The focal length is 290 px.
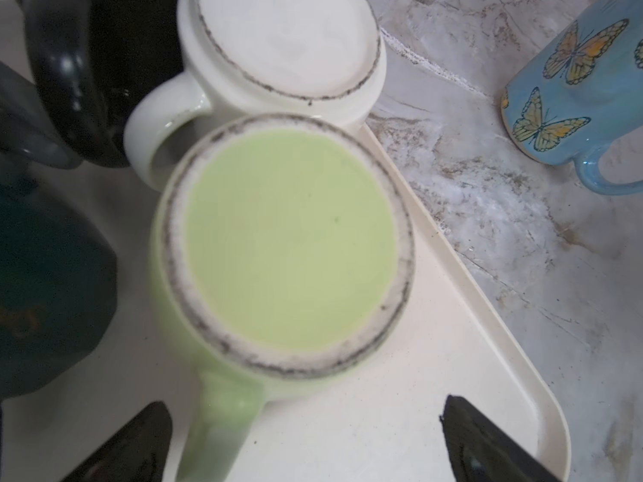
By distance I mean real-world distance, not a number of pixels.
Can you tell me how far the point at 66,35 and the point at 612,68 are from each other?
27.5 centimetres

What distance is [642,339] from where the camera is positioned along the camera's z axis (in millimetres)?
241

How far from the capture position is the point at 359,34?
0.111 m

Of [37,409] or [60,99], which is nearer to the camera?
[60,99]

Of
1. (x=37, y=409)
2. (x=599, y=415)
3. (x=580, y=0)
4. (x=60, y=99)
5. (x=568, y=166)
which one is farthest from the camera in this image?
(x=580, y=0)

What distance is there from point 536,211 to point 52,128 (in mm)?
306

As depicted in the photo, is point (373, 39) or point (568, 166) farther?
point (568, 166)

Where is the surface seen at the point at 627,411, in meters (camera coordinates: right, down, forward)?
(0.222, 0.116, 0.216)

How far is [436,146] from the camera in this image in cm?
22.6

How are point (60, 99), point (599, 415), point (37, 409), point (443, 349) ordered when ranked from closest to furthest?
point (60, 99), point (37, 409), point (443, 349), point (599, 415)

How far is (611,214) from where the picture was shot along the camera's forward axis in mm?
271

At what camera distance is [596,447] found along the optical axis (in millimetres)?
199

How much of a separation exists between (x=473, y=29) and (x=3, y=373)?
380 mm

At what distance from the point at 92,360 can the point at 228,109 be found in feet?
0.391

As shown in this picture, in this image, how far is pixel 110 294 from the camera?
127 millimetres

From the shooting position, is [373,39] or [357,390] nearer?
[373,39]

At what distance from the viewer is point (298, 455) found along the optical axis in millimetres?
139

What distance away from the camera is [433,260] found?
195 millimetres

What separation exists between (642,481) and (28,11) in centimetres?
39.4

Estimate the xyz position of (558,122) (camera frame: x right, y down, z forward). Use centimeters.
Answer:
(17.1, -8.0, 22.1)

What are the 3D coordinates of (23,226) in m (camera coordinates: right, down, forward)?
(-0.085, -0.004, 0.079)

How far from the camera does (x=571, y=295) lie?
229 millimetres

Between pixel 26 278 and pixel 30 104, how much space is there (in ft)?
0.206
